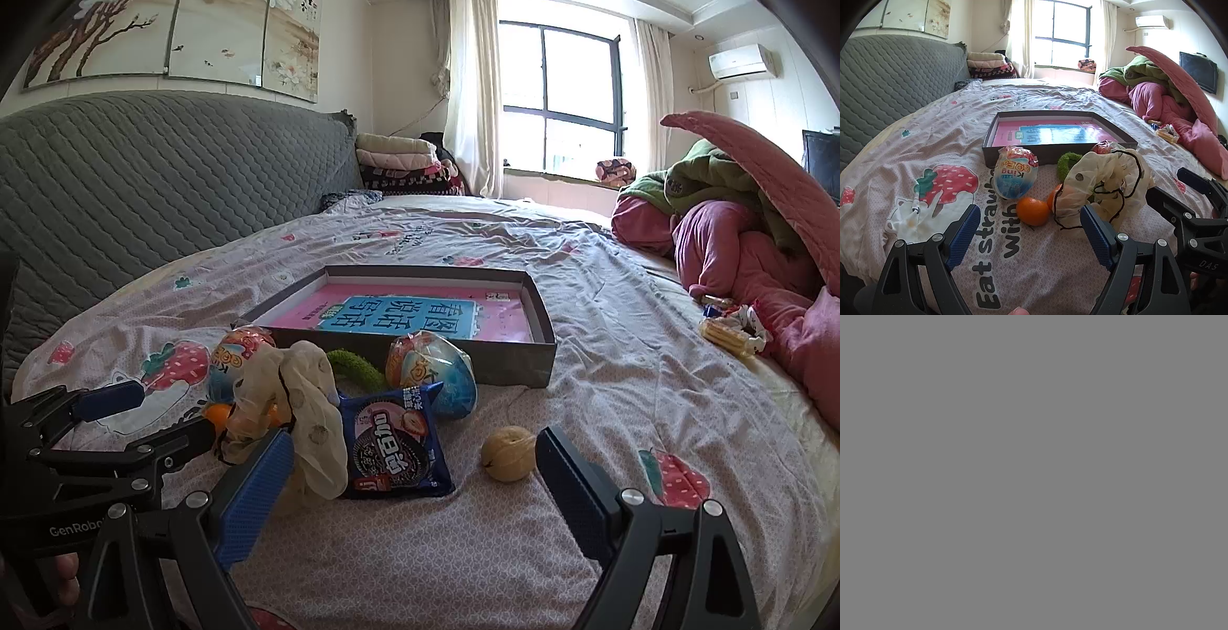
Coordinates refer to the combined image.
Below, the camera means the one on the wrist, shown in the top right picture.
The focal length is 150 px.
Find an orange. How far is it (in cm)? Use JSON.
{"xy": [1033, 211], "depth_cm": 15.4}
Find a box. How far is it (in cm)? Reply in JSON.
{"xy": [1018, 155], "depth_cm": 18.1}
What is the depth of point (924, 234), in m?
0.133
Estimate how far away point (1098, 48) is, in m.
2.209
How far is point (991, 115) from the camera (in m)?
0.463
